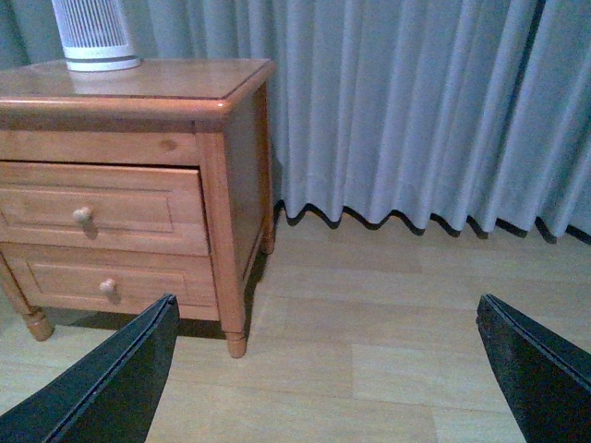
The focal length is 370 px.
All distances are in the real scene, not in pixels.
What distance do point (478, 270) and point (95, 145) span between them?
0.903 m

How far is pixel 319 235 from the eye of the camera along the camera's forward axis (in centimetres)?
108.5

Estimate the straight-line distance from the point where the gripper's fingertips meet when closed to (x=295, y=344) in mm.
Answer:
688

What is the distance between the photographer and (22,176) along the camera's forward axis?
51.1cm

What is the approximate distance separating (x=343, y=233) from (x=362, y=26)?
547 mm

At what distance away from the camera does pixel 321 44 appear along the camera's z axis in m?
0.879

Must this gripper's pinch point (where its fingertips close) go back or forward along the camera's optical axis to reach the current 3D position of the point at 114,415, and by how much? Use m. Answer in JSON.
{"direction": "back", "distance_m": 0.029}

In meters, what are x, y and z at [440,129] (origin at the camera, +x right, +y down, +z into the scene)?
(0.366, -0.243, 0.924)

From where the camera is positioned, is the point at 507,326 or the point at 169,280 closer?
the point at 507,326

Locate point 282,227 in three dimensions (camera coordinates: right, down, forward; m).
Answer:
(-0.042, 0.005, 1.123)

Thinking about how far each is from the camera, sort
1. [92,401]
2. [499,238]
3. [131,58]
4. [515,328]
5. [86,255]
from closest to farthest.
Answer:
[92,401] < [515,328] < [86,255] < [131,58] < [499,238]

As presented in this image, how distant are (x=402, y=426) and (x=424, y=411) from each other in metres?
0.053

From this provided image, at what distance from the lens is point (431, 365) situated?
709mm

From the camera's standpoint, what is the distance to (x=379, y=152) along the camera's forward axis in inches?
38.26

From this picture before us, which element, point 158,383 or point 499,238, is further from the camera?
point 499,238

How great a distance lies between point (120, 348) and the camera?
0.077 metres

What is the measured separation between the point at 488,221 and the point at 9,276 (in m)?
1.136

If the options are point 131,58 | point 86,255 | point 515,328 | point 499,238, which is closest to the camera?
point 515,328

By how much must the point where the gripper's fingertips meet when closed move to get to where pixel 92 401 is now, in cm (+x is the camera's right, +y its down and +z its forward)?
(-4.4, 0.9, -3.6)

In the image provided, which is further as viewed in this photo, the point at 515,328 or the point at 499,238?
the point at 499,238

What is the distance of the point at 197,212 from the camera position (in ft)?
1.687

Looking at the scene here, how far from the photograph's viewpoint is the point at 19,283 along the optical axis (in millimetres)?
627

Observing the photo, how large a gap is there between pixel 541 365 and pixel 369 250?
95.9 centimetres

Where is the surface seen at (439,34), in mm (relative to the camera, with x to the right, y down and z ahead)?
(333, -444, 846)

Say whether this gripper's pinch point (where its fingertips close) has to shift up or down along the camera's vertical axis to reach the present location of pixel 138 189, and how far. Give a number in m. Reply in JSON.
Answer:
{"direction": "up", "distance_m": 0.072}

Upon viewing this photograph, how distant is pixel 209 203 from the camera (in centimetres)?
50.4
